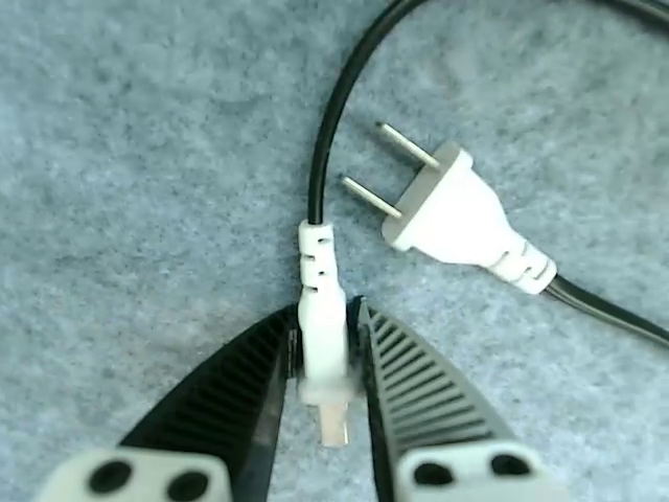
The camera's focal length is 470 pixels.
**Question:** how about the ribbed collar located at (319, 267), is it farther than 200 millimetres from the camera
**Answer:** No.

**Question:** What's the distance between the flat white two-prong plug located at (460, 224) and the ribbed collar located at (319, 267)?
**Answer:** 35 millimetres.

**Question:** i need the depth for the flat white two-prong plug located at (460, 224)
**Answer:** 108 millimetres.

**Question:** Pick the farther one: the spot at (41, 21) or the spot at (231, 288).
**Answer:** The spot at (231, 288).

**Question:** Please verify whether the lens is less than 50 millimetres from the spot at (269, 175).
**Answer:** No.

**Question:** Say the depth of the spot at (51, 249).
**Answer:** 122 millimetres.

